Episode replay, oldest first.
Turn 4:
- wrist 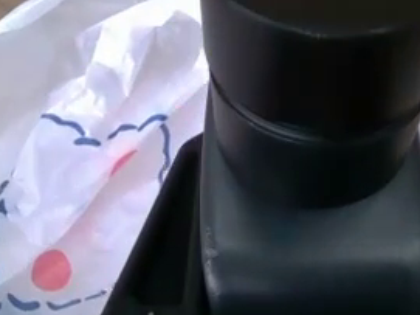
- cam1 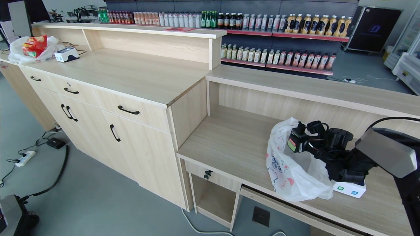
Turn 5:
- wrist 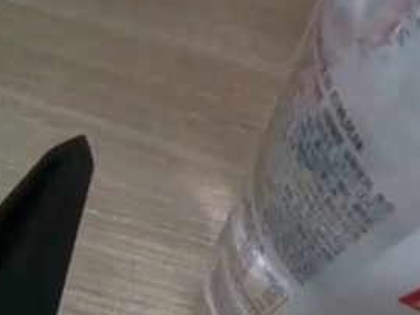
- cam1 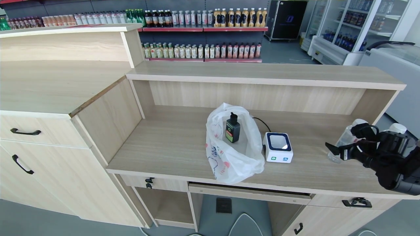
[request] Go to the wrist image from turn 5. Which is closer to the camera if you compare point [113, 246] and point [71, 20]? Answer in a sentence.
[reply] It looks like point [113, 246] is nearer.
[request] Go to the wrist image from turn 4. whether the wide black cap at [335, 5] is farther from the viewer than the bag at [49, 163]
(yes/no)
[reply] no
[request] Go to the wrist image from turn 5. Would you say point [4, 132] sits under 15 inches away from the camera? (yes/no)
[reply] yes
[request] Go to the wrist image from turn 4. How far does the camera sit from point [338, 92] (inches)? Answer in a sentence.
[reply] The camera is 2.2 inches from point [338, 92].
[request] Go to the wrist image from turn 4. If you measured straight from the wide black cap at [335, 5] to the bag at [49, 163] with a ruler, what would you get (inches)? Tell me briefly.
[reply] Roughly 4.5 inches in a straight line.
